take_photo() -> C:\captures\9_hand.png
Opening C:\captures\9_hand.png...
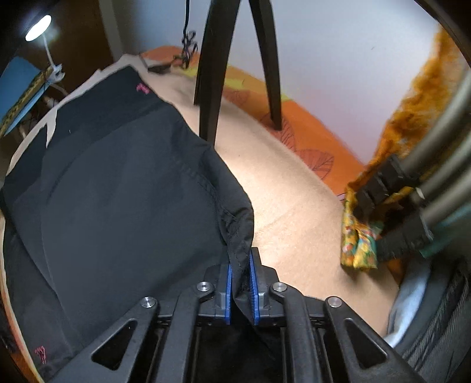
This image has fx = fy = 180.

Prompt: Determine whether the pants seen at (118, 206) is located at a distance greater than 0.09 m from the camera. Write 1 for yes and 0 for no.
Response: 1

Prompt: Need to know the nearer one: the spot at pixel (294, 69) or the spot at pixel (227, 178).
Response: spot at pixel (227, 178)

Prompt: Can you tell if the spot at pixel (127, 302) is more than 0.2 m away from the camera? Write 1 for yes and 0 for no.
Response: 0

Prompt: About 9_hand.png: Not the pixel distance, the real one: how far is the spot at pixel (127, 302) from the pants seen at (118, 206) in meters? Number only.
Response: 0.079

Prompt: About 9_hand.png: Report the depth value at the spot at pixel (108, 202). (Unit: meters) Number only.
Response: 0.132

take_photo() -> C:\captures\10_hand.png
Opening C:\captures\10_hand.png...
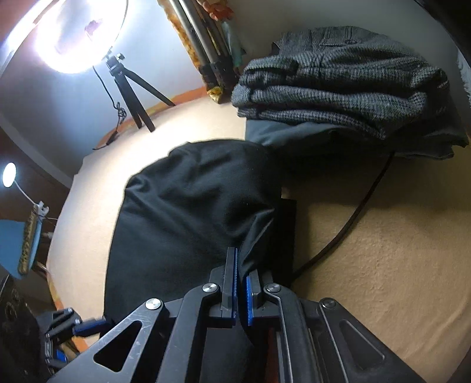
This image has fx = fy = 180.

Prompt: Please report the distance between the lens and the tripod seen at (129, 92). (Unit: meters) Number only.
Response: 0.271

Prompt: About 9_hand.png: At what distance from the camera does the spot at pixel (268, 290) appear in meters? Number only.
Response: 0.078

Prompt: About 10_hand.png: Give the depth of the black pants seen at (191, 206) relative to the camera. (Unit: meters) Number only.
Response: 0.134

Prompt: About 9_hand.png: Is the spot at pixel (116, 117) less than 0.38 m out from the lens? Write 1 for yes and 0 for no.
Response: 1

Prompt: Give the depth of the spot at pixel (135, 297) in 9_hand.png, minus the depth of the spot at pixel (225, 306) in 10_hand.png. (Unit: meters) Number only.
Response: 0.036

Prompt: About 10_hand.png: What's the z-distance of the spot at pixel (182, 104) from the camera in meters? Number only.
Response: 0.345

